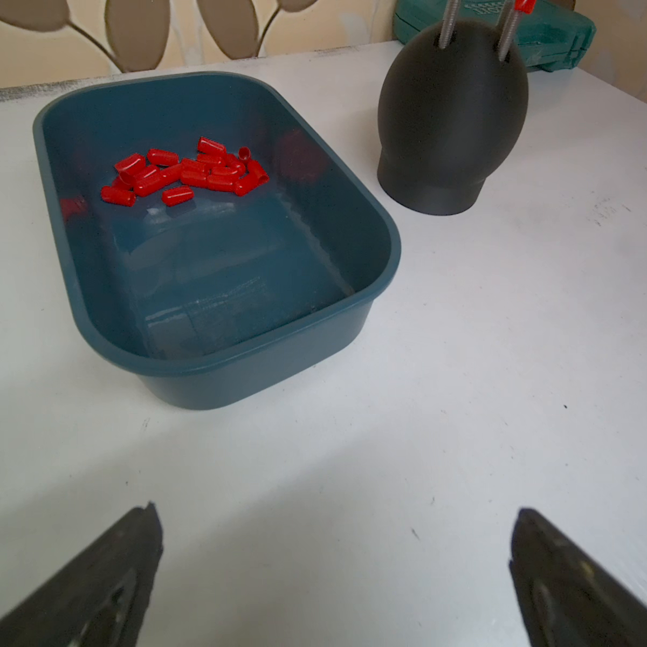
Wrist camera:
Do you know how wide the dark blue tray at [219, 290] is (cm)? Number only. 16.4
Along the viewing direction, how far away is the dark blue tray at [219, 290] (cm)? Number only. 24.9
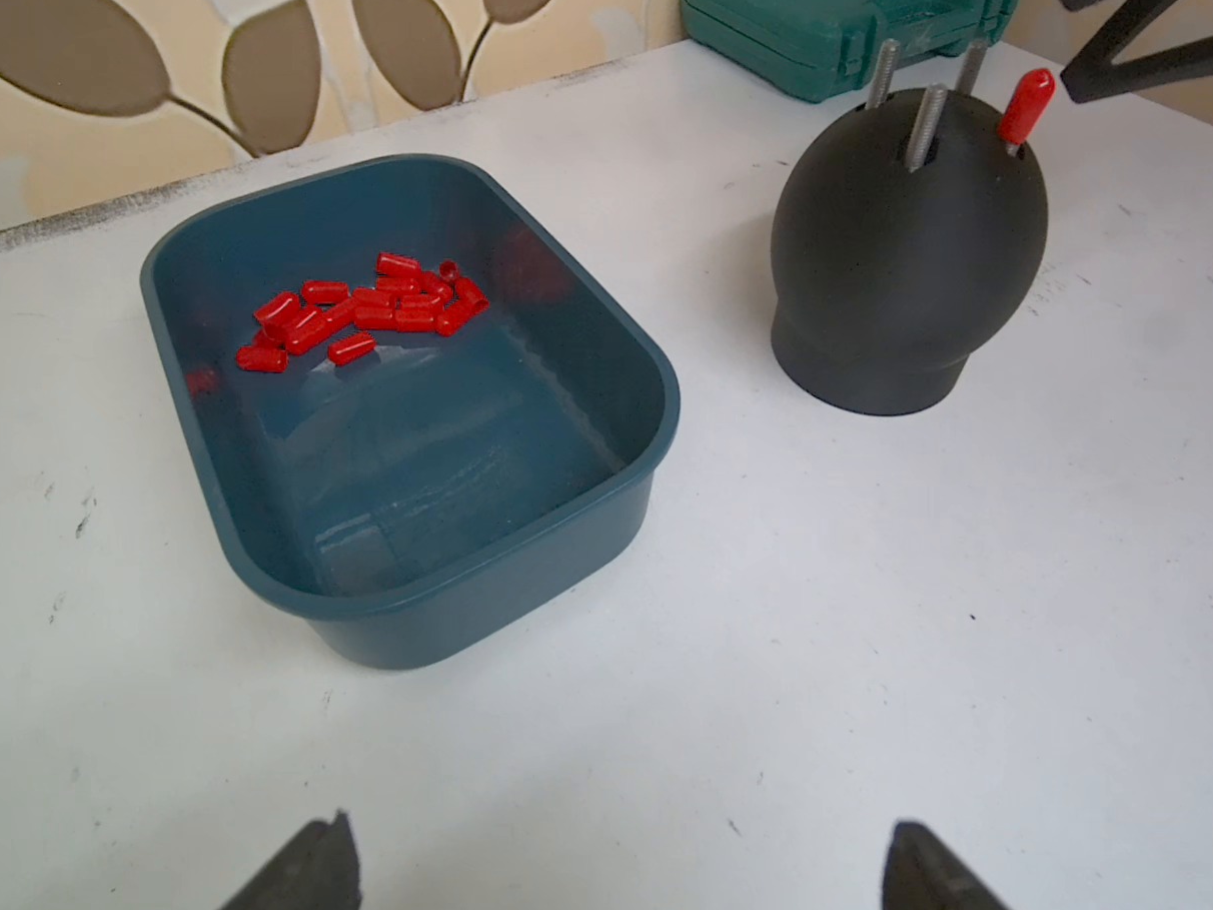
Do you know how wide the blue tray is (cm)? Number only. 16.5
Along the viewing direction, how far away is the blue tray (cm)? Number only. 30.3
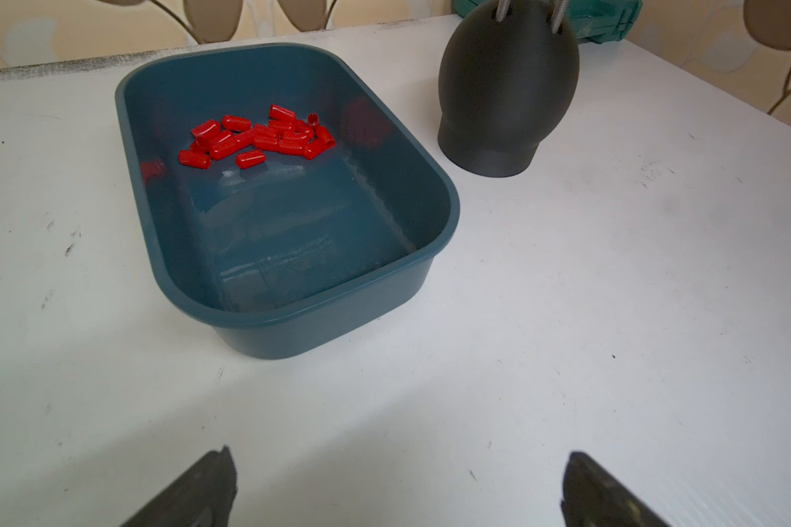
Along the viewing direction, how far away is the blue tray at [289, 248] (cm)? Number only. 24.8
